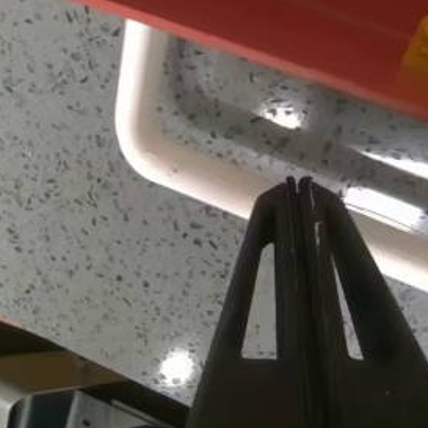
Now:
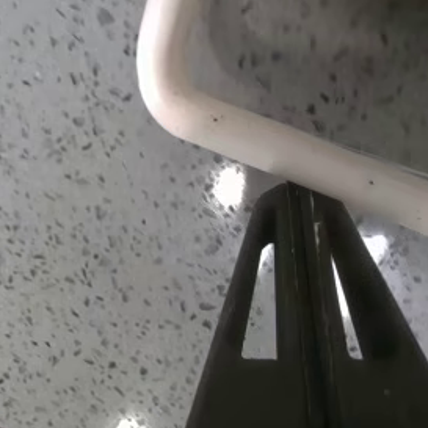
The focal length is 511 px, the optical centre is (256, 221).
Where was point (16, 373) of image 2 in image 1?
[40, 285]
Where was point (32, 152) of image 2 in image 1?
[38, 86]
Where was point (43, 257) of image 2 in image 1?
[54, 181]
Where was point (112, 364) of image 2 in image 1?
[119, 277]
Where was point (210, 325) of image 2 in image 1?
[200, 243]
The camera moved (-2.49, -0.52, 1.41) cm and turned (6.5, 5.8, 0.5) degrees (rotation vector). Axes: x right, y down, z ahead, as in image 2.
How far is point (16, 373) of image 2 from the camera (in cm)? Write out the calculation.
In image 1: (40, 285)
Lens distortion: small
Corrected for the turn = (40, 285) rotated by (-6.5, -5.8, -0.5) degrees = (-29, 352)
Shift in x = -29 - 16 = -45 px
Pixels from centre = -29 - 256 = -285 px
Depth = (focal length × move right - pixels from centre × move ahead) / shift = (511 × (-2.49) - (-285) × 1.41) / (-45) = (-1272.39 - (-401.85)) / (-45) = -870.54 / (-45) = 19.3 cm
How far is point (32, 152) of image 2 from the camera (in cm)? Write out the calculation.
In image 1: (38, 86)
Lens distortion: small
Corrected for the turn = (38, 86) rotated by (-6.5, -5.8, -0.5) degrees = (-21, 144)
Shift in x = -21 - 32 = -53 px
Pixels from centre = -21 - 256 = -277 px
Depth = (focal length × move right - pixels from centre × move ahead) / shift = (511 × (-2.49) - (-277) × 1.41) / (-53) = (-1272.39 - (-390.57)) / (-53) = -881.82 / (-53) = 16.6 cm
